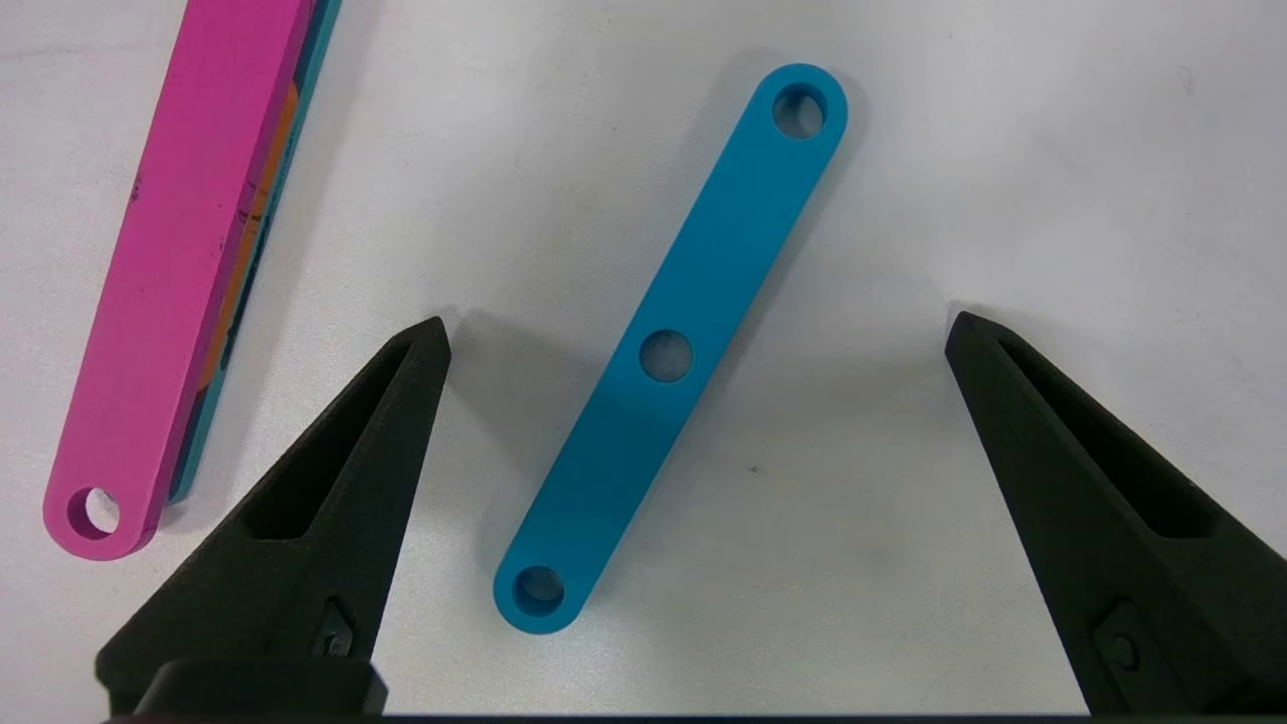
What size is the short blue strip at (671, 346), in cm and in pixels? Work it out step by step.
Physical size ≈ 11.8 cm
Endpoints: (518, 628), (822, 71)
Size in the image = √((822 - 518)² + (628 - 71)²) = 635 px
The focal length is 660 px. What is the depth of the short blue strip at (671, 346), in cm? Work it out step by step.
Distance = focal length × physical size / size in the image = 660 × 11.8 / 635 = 12.3 cm
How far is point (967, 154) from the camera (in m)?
0.129
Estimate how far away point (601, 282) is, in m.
0.131
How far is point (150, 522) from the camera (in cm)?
12.1
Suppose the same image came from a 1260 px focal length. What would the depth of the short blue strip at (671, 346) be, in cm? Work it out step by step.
Distance = focal length × physical size / size in the image = 1260 × 11.8 / 635 = 23.4 cm
